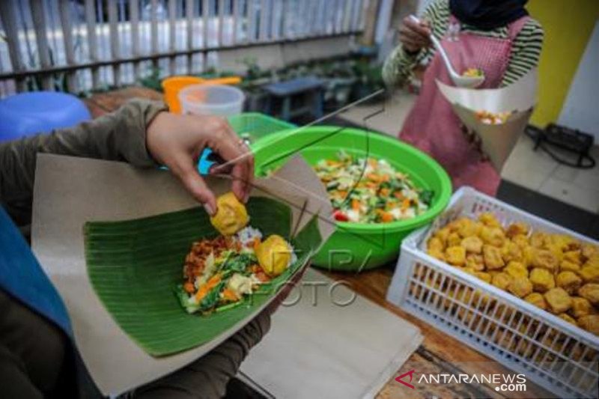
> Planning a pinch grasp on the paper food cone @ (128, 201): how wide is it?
26 cm, roughly.
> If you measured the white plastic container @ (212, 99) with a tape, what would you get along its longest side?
14 cm, roughly.
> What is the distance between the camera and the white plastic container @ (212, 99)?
Roughly 144 cm.
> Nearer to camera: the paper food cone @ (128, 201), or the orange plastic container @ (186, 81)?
The paper food cone.
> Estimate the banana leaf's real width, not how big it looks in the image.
17 cm wide.
